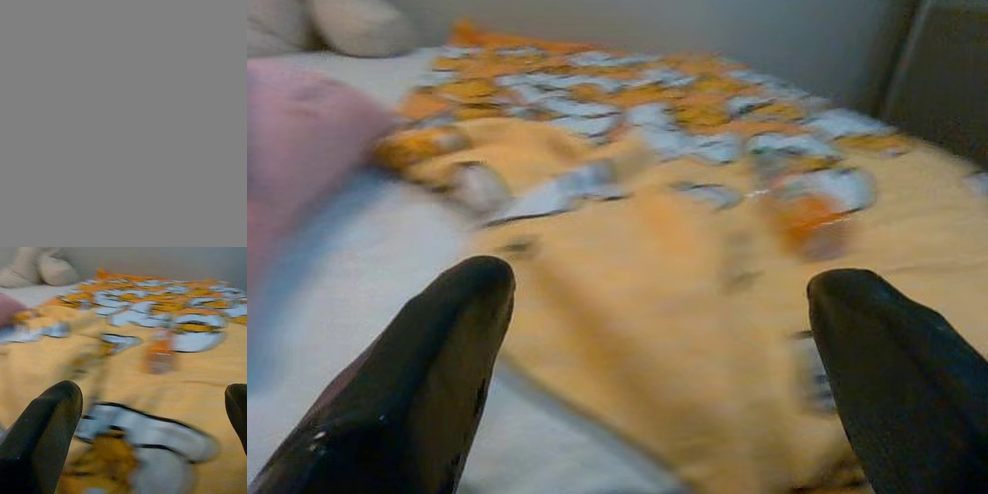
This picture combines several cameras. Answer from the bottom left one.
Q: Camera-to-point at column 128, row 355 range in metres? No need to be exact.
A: around 0.46 m
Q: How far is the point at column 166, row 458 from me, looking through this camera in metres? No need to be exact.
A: around 0.31 m
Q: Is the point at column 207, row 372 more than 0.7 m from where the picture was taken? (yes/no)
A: no
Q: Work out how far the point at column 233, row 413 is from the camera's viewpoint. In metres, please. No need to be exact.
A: around 0.10 m
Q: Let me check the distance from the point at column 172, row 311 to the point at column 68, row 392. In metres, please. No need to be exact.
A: around 0.66 m
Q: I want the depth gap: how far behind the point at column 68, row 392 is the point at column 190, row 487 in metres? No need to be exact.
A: around 0.21 m
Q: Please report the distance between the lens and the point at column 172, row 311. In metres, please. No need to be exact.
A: around 0.70 m
